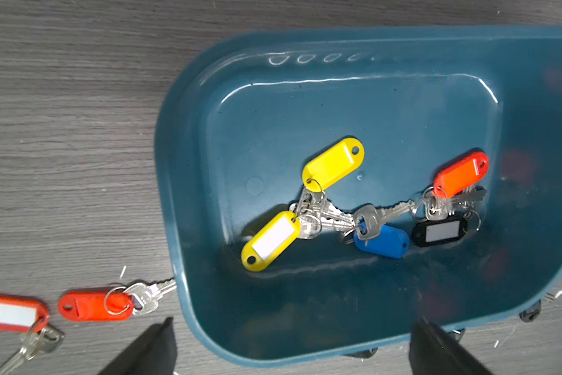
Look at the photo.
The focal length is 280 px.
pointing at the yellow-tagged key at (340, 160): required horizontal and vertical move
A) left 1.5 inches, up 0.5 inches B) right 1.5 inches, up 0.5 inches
B) right 1.5 inches, up 0.5 inches
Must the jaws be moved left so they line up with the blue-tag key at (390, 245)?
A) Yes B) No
B) No
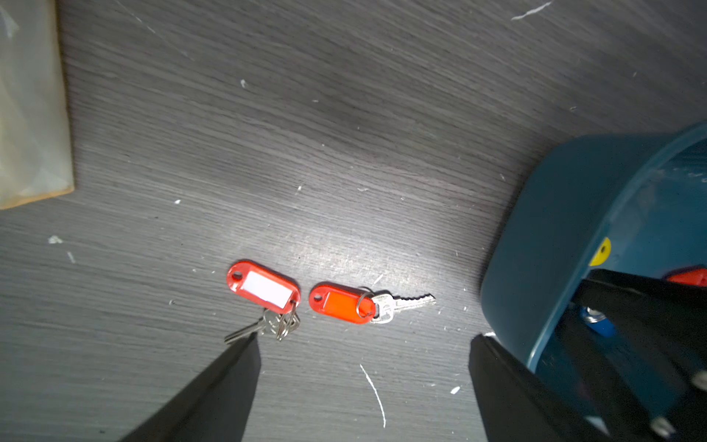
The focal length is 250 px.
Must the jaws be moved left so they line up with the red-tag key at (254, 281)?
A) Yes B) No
A) Yes
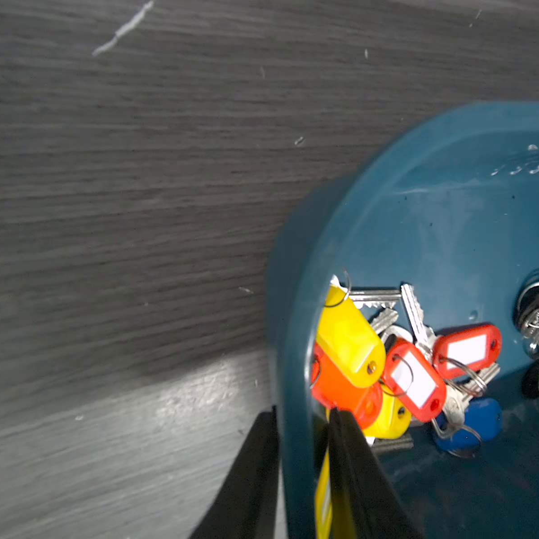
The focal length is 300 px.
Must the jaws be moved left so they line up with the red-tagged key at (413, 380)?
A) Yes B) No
B) No
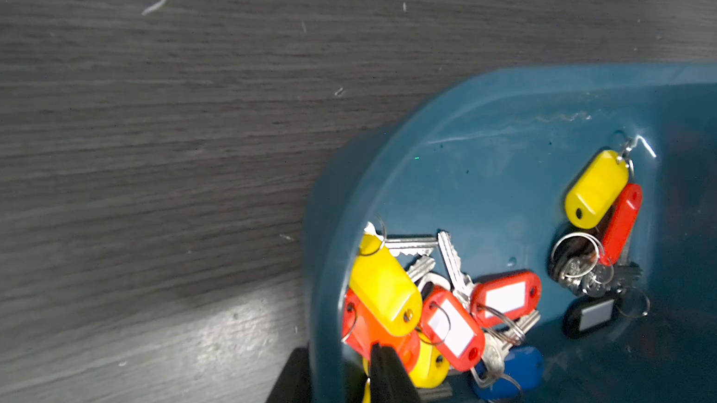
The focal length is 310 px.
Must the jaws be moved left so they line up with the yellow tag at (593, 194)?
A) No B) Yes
A) No
